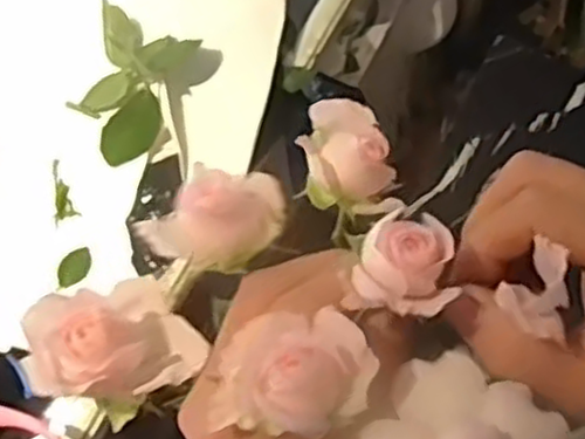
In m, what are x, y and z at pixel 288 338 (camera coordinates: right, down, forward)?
(-0.001, 0.032, 0.226)

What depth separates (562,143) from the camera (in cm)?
88.2

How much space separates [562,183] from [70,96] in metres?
0.558

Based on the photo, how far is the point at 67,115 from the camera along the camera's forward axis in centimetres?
72.3

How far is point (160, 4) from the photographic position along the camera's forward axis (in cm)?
73.2

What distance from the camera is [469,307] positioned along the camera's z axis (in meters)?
0.247

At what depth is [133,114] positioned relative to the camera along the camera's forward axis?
692 mm

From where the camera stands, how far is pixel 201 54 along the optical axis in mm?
704

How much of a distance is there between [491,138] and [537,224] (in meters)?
0.678

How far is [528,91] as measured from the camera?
2.973 feet

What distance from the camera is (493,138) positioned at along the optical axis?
893 millimetres

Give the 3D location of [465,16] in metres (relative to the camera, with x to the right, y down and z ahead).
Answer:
(0.327, -0.383, 1.555)

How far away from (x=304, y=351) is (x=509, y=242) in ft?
0.227

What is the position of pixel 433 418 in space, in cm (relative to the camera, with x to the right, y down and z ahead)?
(3.9, 5.5, 23.1)

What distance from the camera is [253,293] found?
26.7 centimetres

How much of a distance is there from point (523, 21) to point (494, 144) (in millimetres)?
906
